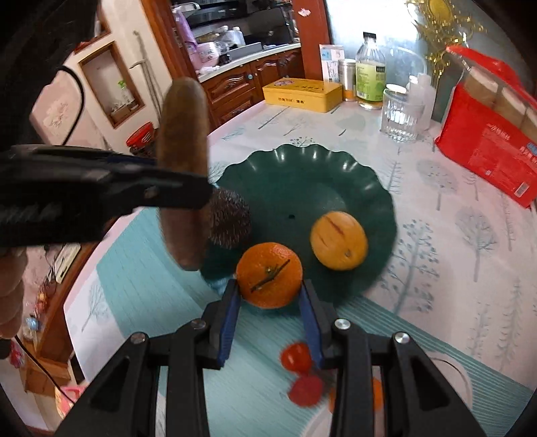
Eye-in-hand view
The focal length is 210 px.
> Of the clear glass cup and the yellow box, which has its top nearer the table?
It's the yellow box.
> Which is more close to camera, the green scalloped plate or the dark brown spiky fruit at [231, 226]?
That's the dark brown spiky fruit.
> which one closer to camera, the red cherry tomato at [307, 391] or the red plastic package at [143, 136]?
The red cherry tomato is in front.
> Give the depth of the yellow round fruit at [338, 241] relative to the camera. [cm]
Looks like 16.4cm.
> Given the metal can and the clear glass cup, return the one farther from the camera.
That would be the metal can.
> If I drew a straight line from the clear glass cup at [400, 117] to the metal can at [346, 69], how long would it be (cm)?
roughly 20.0cm
